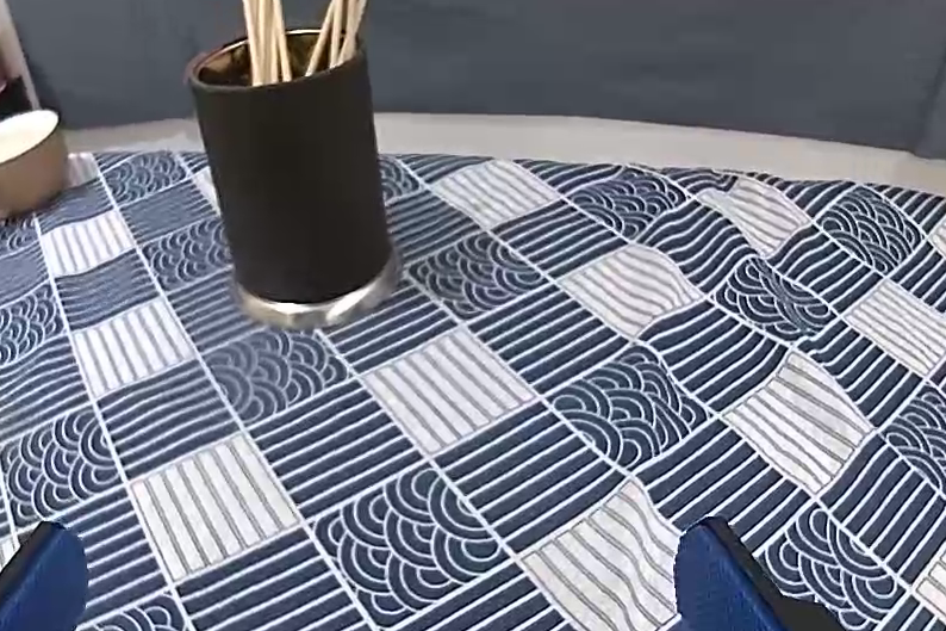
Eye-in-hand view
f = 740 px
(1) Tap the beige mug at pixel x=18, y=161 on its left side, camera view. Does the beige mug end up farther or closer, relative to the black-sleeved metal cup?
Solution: closer
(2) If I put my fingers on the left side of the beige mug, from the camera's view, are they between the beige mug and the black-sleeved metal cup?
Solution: no
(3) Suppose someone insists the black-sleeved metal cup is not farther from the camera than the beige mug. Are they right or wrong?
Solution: right
